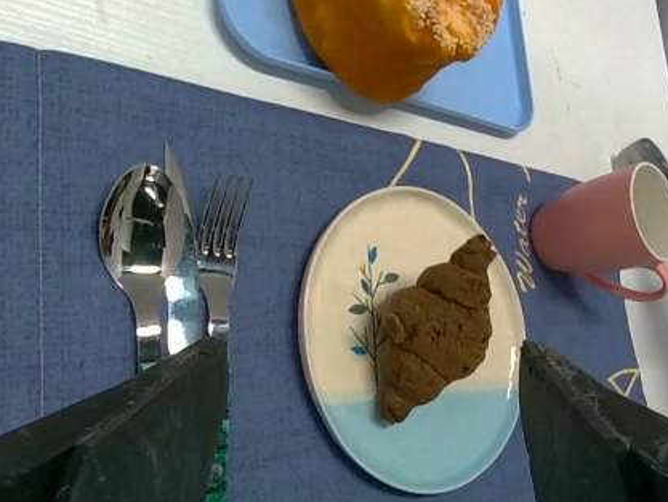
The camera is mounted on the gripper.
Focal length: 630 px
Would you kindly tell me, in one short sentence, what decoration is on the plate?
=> The plate is decorated with a leafy sprig that has blue-tipped stems.
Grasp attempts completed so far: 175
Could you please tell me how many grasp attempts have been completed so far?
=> 175 grasp attempts
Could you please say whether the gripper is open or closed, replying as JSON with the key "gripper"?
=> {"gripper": "open"}
Identify the one closer to the camera: the pink cup at (606, 220) or the blue tray at (510, 93).
=> The pink cup sits closer.
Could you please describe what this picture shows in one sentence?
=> A table setting with a brown croissant-shaped item on a plate, cutlery and a pink mug on or beside a blue placemat, and an orange bun on a blue tray, seen between two dark gripper fingers.
